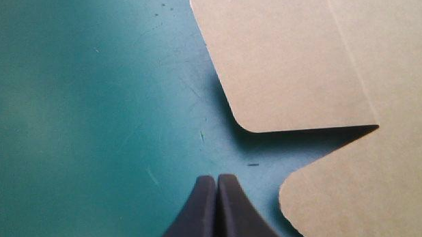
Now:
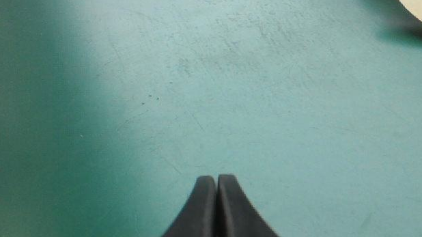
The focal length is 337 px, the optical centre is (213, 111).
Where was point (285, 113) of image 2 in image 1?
hidden
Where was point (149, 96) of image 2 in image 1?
[163, 5]
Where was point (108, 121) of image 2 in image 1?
[122, 35]
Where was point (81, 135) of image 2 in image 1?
[97, 50]
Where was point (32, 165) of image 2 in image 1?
[54, 82]
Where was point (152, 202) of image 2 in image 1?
[173, 124]
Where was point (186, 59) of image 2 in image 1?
out of view
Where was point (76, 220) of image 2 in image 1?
[105, 138]
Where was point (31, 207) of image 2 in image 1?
[62, 125]
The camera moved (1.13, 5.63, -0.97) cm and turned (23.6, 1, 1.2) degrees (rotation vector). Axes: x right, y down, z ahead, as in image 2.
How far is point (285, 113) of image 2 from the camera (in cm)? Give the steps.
In image 1: hidden, so can't triangulate
Estimated depth ≈ 33.9 cm
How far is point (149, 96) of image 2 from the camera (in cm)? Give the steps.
In image 1: (163, 5)
Lens distortion: small
With the camera's turn undone = (163, 5) rotated by (-23.6, -1, -1.2) degrees = (158, 148)
Shift in y = 148 − 96 = 52 px
Pixels from centre = 148 − 111 = 37 px
Depth = (focal length × move down − pixels from centre × move ahead) / shift = (337 × 5.63 − 37 × (-0.97)) / 52 = (1897.31 − (-35.89)) / 52 = 1933.2 / 52 = 37.2 cm
